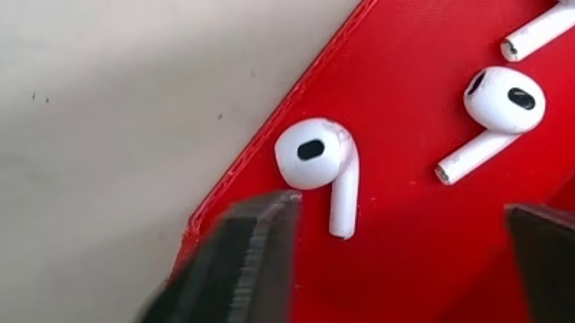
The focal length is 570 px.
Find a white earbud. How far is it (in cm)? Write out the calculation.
Pixel: (316, 151)
Opposite edges: (290, 126), (357, 203)
Span in pixels = sqrt((357 - 290)^2 + (203 - 126)^2) = 102 px
Physical span ≈ 2.5 cm
Distance = focal length * physical span / span in pixels = 570 * 2.5 / 102 = 14.0 cm
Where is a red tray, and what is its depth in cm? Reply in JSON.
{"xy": [411, 320], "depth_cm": 15.9}
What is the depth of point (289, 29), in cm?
13.1
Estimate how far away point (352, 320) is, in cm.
15.6
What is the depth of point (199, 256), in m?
0.074
